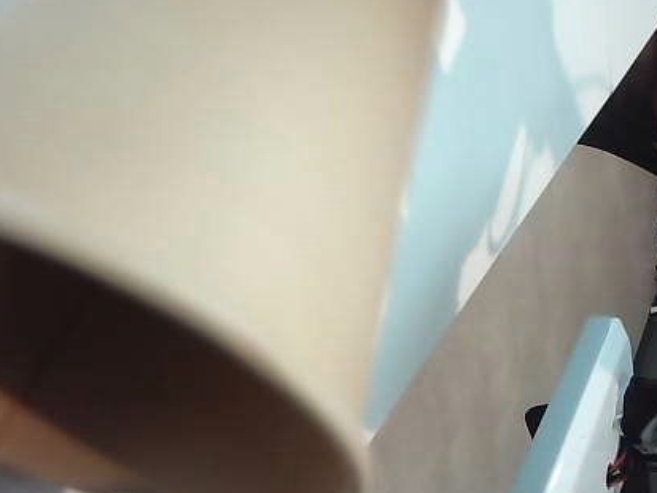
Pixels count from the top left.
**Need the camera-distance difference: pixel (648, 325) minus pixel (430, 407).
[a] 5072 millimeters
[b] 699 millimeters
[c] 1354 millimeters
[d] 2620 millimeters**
[d] 2620 millimeters

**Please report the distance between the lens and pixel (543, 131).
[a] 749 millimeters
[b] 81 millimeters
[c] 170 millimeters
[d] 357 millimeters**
[d] 357 millimeters

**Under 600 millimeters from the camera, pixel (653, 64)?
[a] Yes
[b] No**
[b] No

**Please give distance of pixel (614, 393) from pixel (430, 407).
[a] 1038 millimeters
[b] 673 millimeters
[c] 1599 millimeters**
[c] 1599 millimeters

